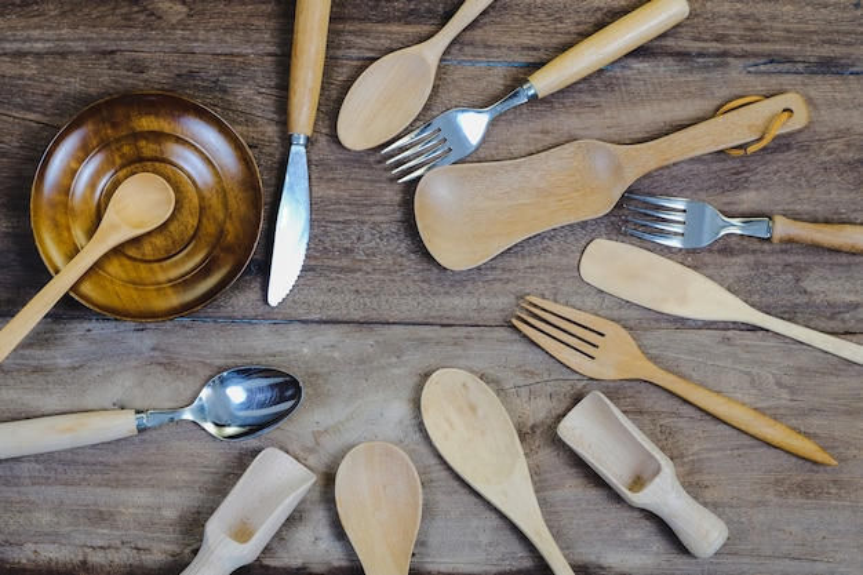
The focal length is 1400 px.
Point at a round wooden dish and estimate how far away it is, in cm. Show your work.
Position in the image: (174, 244)
Edge pixels: (55, 139), (243, 269)
Size in the image = √((243 − 55)² + (269 − 139)²) = 229 px
Real size ≈ 12.7 cm
Depth = focal length × real size / size in the image = 1400 × 12.7 / 229 = 77.6 cm
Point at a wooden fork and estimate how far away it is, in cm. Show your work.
Position in the image: (629, 361)
Edge pixels: (519, 312), (836, 463)
Size in the image = √((836 − 519)² + (463 − 312)²) = 351 px
Real size ≈ 19.9 cm
Depth = focal length × real size / size in the image = 1400 × 19.9 / 351 = 79.4 cm
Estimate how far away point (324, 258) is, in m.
0.80
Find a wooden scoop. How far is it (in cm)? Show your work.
Position in the image: (565, 182)
Edge pixels: (419, 229), (805, 105)
Size in the image = √((805 − 419)² + (229 − 105)²) = 405 px
Real size ≈ 23.0 cm
Depth = focal length × real size / size in the image = 1400 × 23.0 / 405 = 79.5 cm
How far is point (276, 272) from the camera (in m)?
0.79
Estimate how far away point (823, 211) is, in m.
0.81
